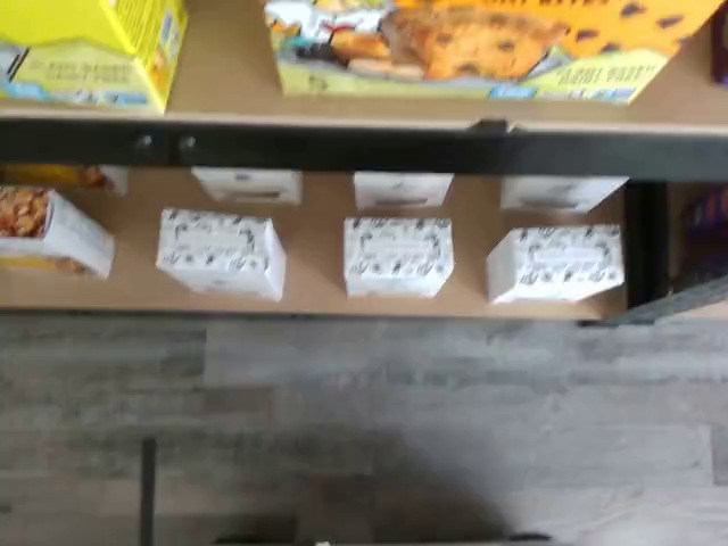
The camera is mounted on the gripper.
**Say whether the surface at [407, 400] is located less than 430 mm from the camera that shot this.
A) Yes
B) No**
B) No

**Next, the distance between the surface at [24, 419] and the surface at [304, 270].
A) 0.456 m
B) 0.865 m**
A) 0.456 m

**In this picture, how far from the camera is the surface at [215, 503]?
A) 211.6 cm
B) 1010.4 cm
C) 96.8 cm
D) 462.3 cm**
C) 96.8 cm

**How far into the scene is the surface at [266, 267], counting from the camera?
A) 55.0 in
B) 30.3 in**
B) 30.3 in

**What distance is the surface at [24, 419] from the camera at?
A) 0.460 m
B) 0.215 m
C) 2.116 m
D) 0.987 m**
D) 0.987 m

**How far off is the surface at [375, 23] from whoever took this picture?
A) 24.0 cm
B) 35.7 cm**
A) 24.0 cm

